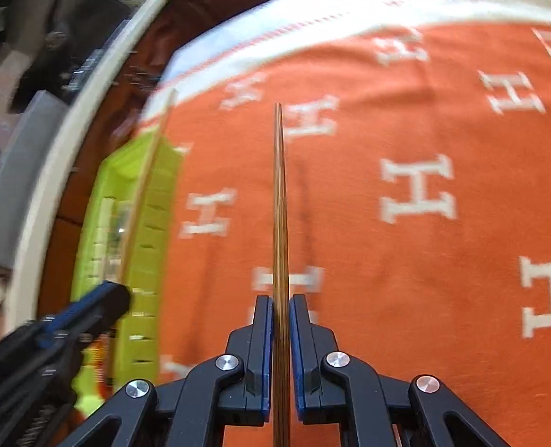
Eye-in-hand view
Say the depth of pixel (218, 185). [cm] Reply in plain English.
The depth is 26.0 cm.
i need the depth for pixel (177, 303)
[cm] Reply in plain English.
Roughly 23.5 cm.
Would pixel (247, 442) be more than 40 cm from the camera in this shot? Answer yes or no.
No.
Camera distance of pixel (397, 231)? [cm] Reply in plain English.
It's about 16.6 cm away.
